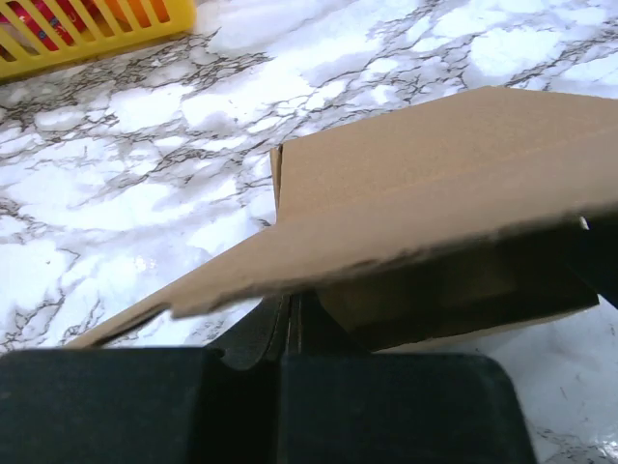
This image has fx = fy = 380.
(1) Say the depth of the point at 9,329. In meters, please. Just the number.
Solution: 0.223
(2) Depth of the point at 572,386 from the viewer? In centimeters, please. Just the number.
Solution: 18.5
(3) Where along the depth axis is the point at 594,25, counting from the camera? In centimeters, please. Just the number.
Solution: 26.6
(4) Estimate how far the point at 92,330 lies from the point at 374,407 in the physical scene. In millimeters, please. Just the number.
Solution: 230
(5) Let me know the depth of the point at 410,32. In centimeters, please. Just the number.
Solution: 28.0
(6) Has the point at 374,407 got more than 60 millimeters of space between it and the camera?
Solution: No.
